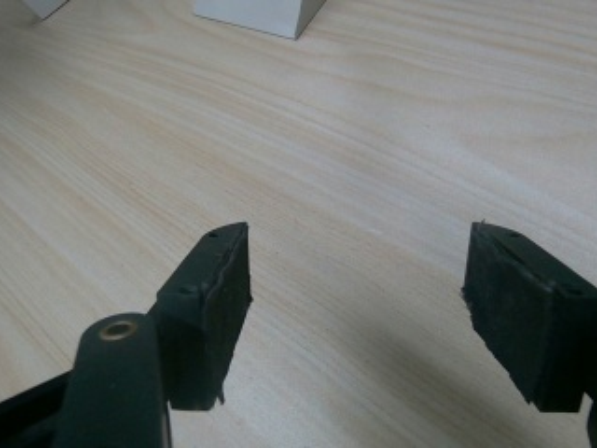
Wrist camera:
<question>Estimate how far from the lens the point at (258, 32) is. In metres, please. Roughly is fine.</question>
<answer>Approx. 0.22 m.</answer>
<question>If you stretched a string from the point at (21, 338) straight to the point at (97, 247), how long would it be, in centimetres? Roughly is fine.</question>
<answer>Approx. 5 cm.</answer>
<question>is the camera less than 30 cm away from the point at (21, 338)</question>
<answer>Yes.</answer>
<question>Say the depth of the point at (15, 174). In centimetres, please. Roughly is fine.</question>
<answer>Approx. 24 cm.</answer>
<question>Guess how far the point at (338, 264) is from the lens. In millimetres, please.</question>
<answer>Approx. 155 mm.</answer>
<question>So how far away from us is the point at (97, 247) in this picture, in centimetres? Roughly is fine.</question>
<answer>Approx. 20 cm.</answer>
